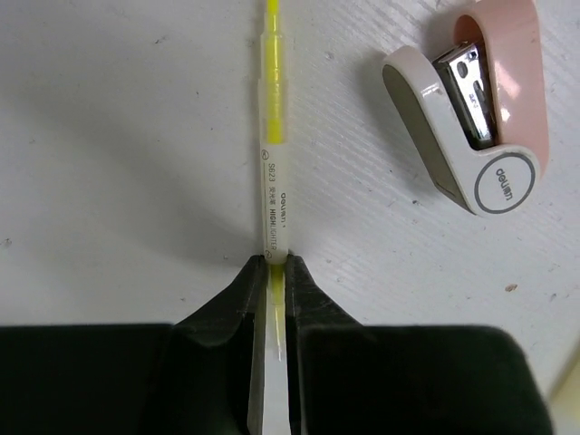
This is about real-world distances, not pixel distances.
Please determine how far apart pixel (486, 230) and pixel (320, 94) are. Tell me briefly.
Approximately 9.3cm.

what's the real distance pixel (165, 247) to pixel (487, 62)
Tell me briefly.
I get 13.1cm.

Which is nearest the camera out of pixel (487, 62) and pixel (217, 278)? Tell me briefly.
Pixel (487, 62) sits closer.

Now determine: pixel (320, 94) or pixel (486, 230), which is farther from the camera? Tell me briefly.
It's pixel (486, 230).

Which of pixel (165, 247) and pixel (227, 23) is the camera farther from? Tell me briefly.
The farther one is pixel (165, 247).

